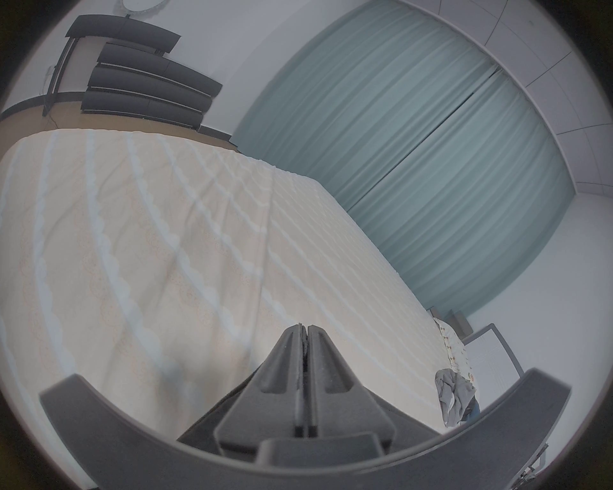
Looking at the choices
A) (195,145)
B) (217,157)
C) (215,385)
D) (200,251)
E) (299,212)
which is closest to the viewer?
(215,385)

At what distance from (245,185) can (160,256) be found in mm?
291

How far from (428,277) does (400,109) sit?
5.104 feet

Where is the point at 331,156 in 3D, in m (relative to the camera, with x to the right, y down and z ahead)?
(0.235, -0.819, 1.406)

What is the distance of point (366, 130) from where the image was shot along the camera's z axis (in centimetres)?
124.6

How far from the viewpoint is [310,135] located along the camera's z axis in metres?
1.439

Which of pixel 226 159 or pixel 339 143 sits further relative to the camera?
pixel 339 143

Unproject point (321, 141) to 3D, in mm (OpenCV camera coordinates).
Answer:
(151, -981, 1411)

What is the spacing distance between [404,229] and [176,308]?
154.2 cm

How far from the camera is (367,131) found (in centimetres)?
124.4

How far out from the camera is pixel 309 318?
0.248m

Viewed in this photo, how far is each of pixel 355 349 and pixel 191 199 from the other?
390 millimetres

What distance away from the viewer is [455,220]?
3.722 ft

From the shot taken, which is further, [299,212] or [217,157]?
[299,212]

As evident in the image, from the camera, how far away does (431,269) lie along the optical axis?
1295 millimetres

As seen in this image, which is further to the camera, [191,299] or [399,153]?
[399,153]

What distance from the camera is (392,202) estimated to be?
1.295 m

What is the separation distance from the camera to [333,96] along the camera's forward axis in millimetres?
1258

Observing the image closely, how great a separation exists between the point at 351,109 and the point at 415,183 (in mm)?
901

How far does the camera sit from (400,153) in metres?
1.191

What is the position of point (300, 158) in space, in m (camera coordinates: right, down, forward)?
(-0.054, -0.859, 1.522)

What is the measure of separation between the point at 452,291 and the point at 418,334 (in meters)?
1.169

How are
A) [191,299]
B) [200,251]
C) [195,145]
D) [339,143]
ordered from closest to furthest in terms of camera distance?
1. [191,299]
2. [200,251]
3. [195,145]
4. [339,143]
